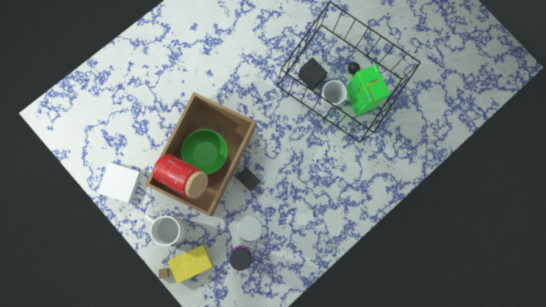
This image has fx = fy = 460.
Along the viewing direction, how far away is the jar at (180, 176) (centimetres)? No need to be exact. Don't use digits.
One hundred twenty-three centimetres
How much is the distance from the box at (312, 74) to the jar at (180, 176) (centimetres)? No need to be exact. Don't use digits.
Fifty centimetres
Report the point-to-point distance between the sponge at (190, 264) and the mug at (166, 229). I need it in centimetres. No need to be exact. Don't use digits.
Thirteen centimetres
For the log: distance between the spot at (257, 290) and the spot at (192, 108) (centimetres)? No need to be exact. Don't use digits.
Fifty-eight centimetres
